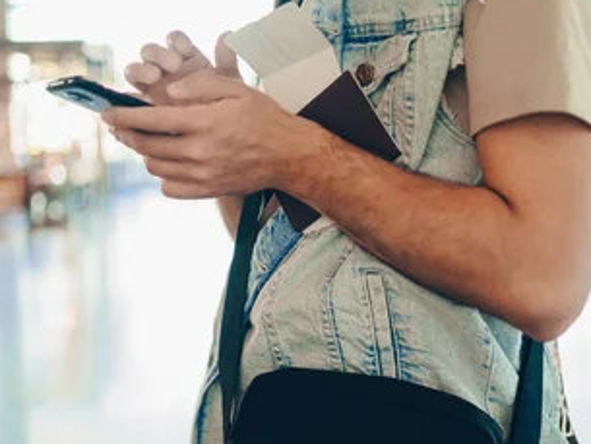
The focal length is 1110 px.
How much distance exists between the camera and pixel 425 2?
108cm

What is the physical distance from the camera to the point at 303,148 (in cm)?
107

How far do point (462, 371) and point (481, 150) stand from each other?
0.22m

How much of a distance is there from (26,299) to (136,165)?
26.9 metres

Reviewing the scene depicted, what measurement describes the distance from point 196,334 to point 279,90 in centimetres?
663

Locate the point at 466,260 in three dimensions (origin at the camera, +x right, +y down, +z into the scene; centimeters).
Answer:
(16, 4, 102)

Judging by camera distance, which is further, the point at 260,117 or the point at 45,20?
the point at 45,20

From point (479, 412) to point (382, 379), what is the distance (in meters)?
0.10

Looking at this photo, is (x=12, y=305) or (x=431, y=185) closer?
(x=431, y=185)

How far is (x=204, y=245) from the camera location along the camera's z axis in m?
15.0

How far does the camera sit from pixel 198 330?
781 centimetres

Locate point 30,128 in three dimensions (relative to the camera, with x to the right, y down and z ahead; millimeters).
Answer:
(-5324, -1860, 22581)

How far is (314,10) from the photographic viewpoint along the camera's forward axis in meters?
1.13

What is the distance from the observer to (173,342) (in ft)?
24.2

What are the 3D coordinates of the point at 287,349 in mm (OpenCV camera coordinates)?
(-8, 128, 1112)

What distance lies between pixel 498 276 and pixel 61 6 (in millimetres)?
28976

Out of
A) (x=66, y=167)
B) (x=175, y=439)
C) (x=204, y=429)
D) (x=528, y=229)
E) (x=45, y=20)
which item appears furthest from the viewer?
(x=45, y=20)

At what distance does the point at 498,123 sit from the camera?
101 centimetres

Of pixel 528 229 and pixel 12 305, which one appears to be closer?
pixel 528 229

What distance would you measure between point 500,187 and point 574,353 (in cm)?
587

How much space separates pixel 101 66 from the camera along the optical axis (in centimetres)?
2355

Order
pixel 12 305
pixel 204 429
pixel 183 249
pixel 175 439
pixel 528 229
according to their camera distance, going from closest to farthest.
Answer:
pixel 528 229
pixel 204 429
pixel 175 439
pixel 12 305
pixel 183 249

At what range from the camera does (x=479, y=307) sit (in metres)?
1.05
